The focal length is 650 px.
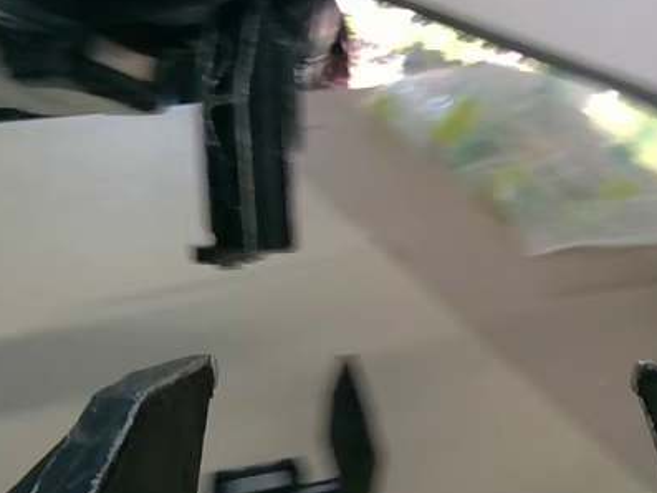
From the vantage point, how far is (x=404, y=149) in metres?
0.681

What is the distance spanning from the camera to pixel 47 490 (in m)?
0.064

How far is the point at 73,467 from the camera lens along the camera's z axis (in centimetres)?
6.6

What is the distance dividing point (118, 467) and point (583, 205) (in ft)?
1.785

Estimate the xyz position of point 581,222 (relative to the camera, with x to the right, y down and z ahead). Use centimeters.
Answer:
(21.0, -2.0, 52.4)

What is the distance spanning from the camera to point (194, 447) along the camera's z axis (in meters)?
0.094

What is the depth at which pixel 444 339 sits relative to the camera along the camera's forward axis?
0.416m

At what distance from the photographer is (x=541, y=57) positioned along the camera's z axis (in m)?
0.919

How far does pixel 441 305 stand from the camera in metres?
0.451

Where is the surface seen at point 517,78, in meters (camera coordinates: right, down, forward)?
(0.236, -0.208, 0.811)

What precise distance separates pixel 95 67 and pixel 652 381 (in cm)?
16.0

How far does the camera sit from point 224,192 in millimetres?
163

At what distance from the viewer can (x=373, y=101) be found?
73.6cm

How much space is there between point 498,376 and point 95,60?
294 millimetres

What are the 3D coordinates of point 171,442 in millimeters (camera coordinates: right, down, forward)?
(-20, 25, 83)
